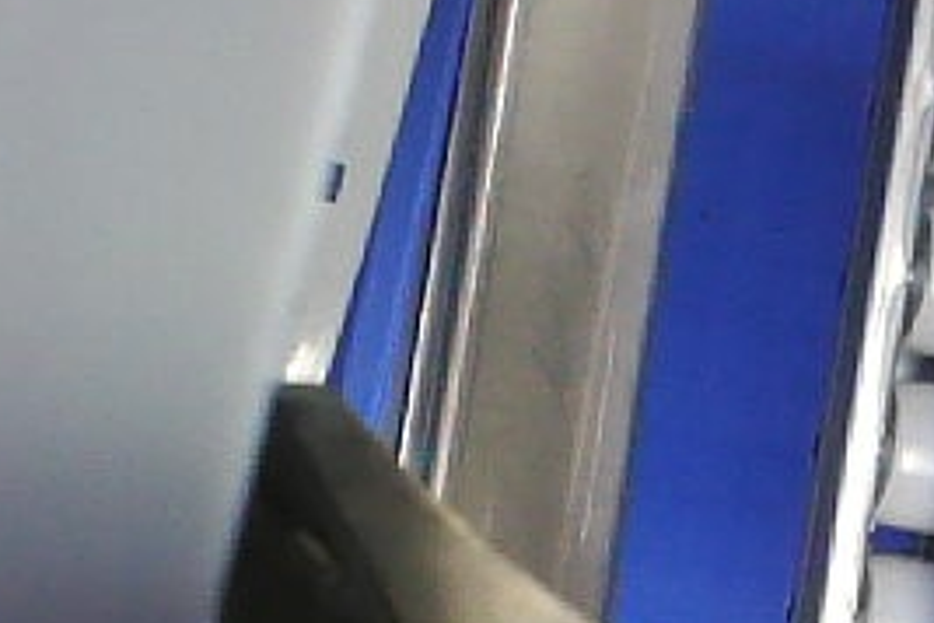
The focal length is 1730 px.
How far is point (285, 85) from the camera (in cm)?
8.0
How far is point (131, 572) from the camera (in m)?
0.09
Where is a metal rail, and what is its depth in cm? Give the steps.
Pixel: (564, 180)
Edge pixels: (455, 133), (670, 166)
Apparent size = √((670 - 455)² + (166 - 133)²) = 218 px
True size ≈ 3.7 cm
Distance from the camera = focal length × true size / apparent size = 1730 × 3.7 / 218 = 29.4 cm
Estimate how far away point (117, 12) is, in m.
0.08
